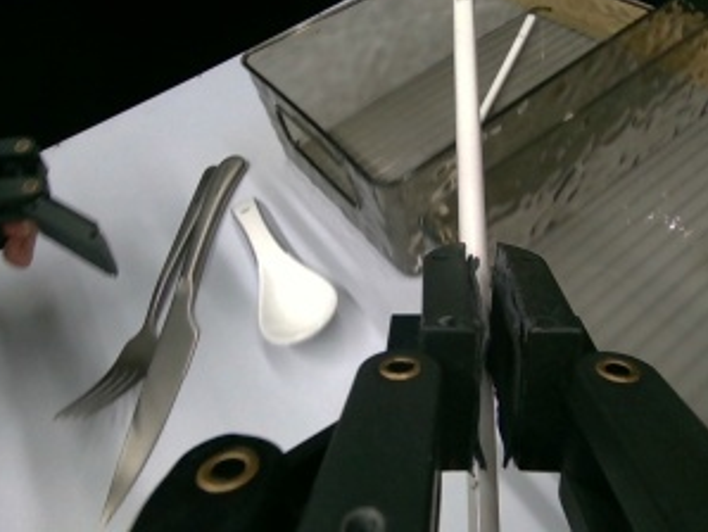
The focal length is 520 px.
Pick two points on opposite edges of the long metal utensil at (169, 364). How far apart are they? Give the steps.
Real size ≈ 21.5 cm
Opposite edges: (129, 489), (236, 157)
Size in the image = √((236 − 129)² + (489 − 157)²) = 349 px
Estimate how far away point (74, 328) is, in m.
0.303
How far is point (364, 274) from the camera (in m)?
0.294
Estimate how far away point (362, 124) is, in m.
0.375
